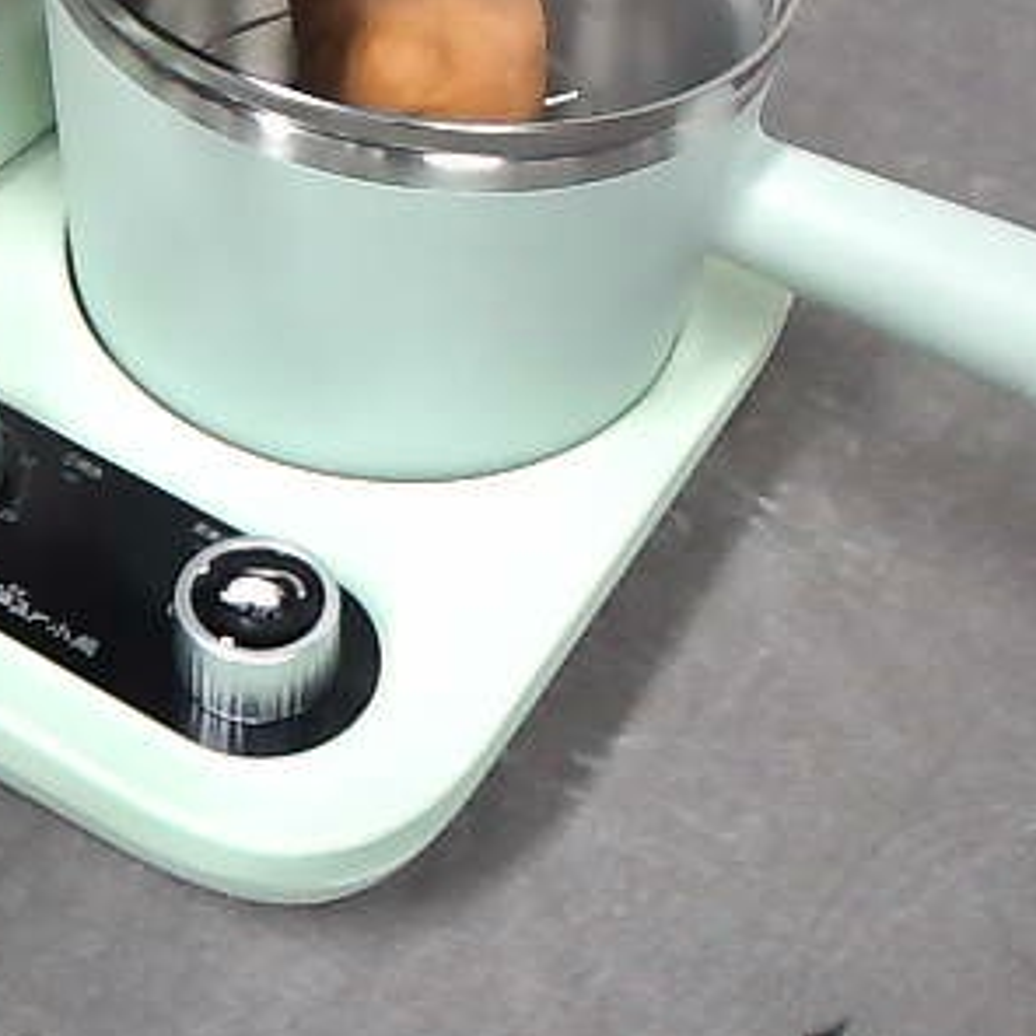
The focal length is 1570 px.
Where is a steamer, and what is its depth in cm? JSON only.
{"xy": [397, 281], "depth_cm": 31.0}
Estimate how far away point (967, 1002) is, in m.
0.362
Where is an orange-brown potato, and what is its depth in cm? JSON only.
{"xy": [414, 1], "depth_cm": 32.3}
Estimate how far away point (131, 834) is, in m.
0.314
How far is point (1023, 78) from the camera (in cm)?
58.1
